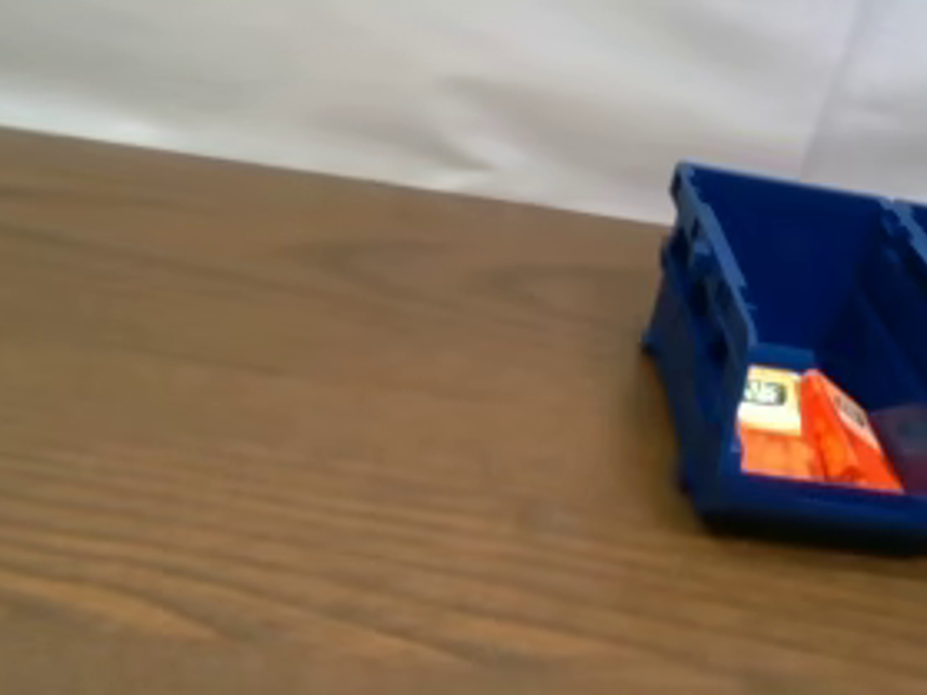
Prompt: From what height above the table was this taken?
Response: 24.1 centimetres

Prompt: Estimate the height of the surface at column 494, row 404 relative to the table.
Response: 0.0 centimetres

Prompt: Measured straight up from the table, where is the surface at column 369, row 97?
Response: 4.7 centimetres

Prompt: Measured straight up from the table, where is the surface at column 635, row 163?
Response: 3.4 centimetres

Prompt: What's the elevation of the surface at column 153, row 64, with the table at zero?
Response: 4.6 centimetres

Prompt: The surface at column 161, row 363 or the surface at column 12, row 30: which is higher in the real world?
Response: the surface at column 12, row 30

